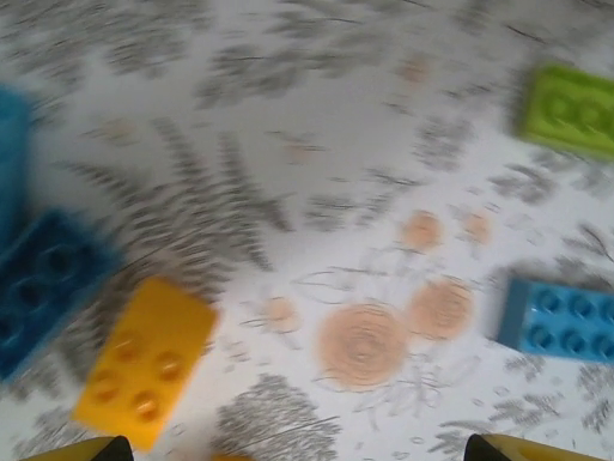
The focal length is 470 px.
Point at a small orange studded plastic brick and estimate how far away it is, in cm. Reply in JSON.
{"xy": [144, 380], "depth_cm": 16.4}
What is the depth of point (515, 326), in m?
0.209
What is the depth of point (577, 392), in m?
0.231
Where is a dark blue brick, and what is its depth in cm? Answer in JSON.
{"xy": [24, 292], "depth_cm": 17.1}
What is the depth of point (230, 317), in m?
0.204
